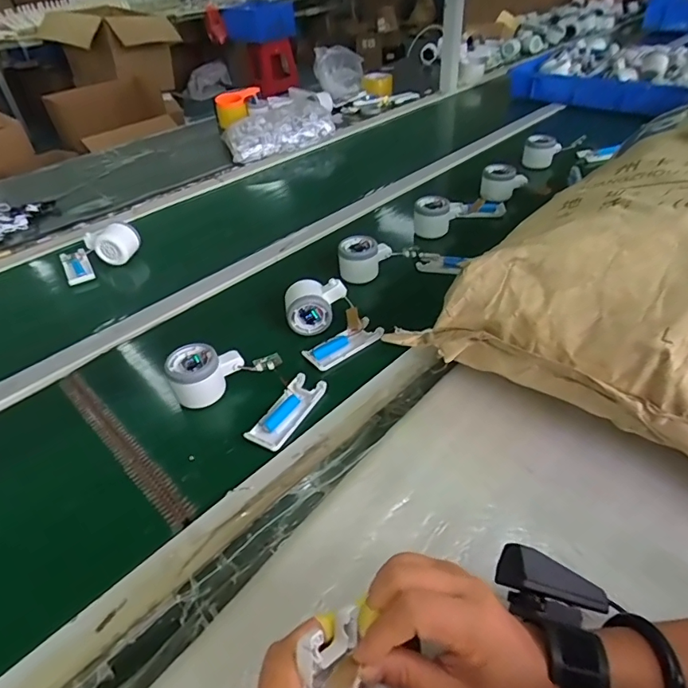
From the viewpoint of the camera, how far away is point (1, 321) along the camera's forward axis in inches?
28.13

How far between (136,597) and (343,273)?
0.483 m

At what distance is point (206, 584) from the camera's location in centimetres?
39.4

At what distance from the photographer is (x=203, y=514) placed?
0.446 meters

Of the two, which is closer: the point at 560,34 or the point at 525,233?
the point at 525,233

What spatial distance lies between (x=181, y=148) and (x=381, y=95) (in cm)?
61.2

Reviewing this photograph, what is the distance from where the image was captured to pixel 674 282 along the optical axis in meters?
0.351

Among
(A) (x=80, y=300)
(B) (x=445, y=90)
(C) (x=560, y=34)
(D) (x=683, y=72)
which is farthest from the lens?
(C) (x=560, y=34)

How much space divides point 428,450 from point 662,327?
0.729 feet

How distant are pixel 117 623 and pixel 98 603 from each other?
0.027m

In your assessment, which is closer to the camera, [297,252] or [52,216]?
[297,252]

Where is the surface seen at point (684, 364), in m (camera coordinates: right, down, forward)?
(0.250, 0.015, 0.351)

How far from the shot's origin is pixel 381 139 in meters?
1.533

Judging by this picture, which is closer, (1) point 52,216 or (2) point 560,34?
(1) point 52,216

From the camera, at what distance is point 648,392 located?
369 mm

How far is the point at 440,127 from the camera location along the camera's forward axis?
1500 millimetres

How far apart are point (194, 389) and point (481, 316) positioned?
32.0cm

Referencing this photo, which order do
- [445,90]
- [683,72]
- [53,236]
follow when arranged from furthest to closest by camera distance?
[445,90] > [683,72] > [53,236]

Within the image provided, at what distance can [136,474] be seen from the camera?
1.585ft

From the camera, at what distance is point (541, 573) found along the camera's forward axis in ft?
1.035

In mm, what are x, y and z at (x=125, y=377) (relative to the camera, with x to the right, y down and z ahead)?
(-276, 42, 603)

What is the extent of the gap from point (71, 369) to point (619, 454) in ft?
2.045

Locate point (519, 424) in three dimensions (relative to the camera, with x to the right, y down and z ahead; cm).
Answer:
(16.9, 7.7, 46.0)
